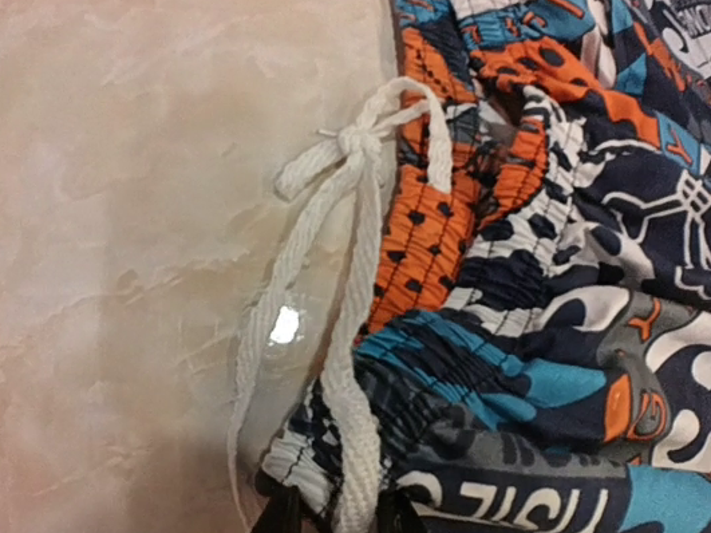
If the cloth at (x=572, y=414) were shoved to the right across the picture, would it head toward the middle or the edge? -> the edge
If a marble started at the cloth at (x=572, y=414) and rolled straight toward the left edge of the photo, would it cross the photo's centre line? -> yes
